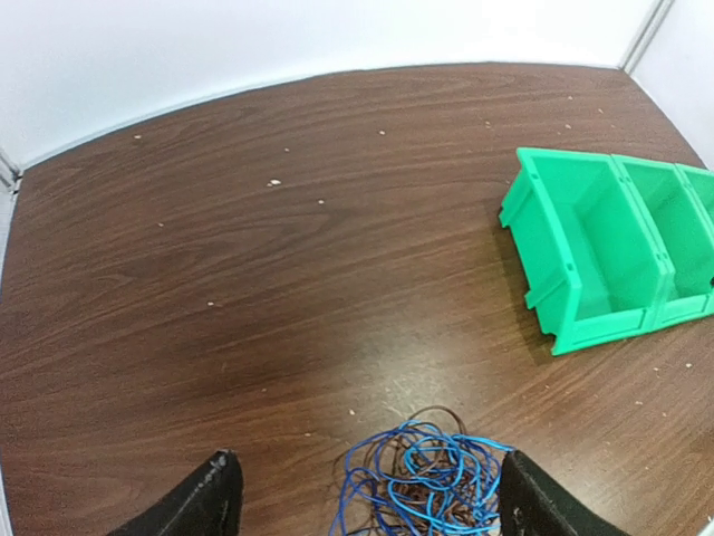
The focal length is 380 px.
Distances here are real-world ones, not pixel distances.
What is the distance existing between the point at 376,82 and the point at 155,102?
30.7 centimetres

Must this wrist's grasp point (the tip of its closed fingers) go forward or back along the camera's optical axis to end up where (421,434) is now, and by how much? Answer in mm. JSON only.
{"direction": "forward", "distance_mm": 183}

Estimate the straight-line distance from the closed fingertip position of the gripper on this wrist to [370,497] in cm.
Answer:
19.5

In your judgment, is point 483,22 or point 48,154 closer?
point 48,154

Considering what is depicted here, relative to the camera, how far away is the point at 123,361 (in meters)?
0.28

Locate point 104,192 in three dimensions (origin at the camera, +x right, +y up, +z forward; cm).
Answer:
(-30.6, 10.0, 35.7)

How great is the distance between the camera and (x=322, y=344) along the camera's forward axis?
11.96 inches

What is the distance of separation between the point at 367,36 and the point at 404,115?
0.15 m

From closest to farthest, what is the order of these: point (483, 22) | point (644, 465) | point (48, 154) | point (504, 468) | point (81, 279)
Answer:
point (504, 468), point (644, 465), point (81, 279), point (48, 154), point (483, 22)

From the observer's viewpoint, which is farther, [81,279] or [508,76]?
[508,76]

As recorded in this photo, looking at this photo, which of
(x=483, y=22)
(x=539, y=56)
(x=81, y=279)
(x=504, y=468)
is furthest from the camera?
(x=539, y=56)

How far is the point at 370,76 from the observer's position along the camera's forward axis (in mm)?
466

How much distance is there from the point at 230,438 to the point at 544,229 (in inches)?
12.31

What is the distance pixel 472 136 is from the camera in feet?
1.39

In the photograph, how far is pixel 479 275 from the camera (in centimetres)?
34.2

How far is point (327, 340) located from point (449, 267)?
0.427 ft

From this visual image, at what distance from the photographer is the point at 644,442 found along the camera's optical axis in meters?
0.28

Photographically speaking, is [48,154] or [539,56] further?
[539,56]

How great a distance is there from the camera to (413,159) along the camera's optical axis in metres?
0.40

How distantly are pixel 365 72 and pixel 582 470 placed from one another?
1.763ft

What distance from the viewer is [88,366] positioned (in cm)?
27.4

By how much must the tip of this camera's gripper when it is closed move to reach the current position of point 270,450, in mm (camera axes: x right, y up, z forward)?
(-75, -80, 170)

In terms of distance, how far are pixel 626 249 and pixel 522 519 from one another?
335 millimetres

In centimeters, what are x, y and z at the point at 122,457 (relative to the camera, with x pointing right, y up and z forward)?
(-20.5, -15.0, 24.5)

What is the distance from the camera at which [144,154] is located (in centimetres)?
38.4

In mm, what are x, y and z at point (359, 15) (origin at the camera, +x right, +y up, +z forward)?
(-9, 352, 418)

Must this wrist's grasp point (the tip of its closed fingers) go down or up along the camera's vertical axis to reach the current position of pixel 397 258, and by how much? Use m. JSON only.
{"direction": "up", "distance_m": 0.071}
